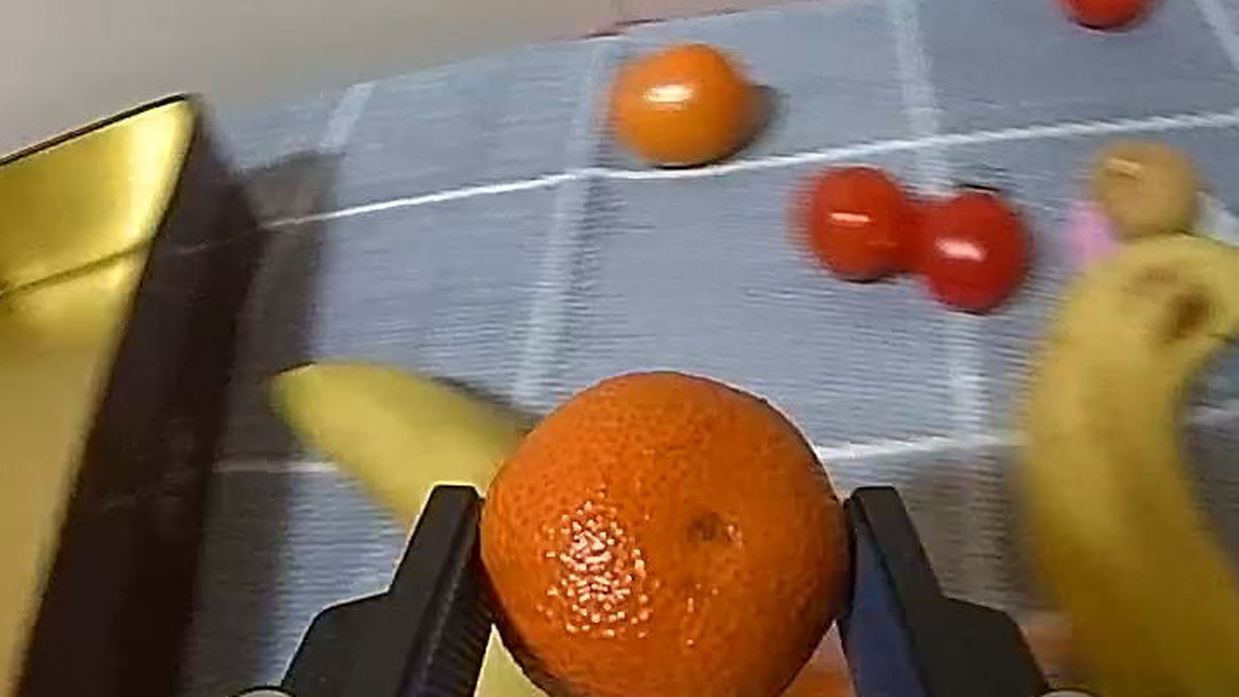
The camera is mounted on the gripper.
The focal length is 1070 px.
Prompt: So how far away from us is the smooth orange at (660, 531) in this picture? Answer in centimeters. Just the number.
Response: 10

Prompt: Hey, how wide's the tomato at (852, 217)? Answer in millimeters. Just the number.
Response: 30

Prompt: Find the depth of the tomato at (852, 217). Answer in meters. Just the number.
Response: 0.25

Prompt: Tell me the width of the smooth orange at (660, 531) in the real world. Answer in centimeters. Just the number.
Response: 4

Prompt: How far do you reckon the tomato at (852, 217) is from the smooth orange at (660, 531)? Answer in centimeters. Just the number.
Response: 16

